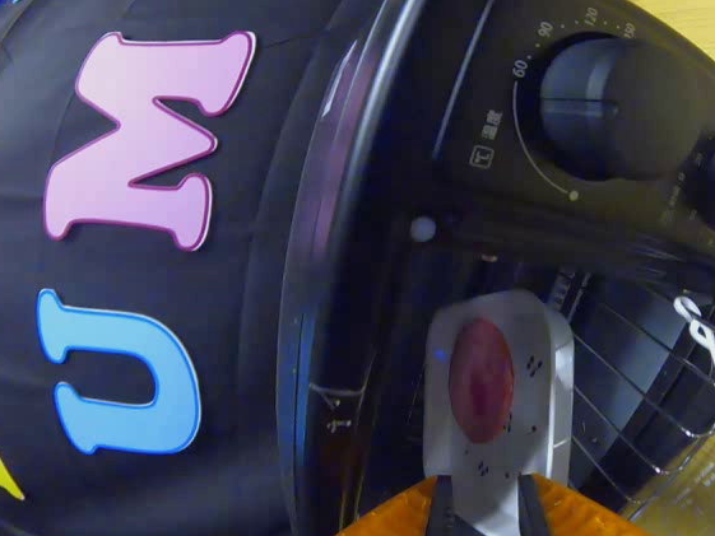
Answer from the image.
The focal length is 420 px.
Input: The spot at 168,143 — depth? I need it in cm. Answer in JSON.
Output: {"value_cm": 51.3}
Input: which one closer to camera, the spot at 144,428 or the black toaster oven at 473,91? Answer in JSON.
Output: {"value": "black toaster oven at 473,91"}
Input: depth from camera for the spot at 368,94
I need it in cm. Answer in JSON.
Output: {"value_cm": 7.6}
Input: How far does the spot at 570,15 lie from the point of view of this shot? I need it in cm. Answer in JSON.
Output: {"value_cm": 7.0}
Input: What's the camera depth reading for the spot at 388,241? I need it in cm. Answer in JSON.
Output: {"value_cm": 8.6}
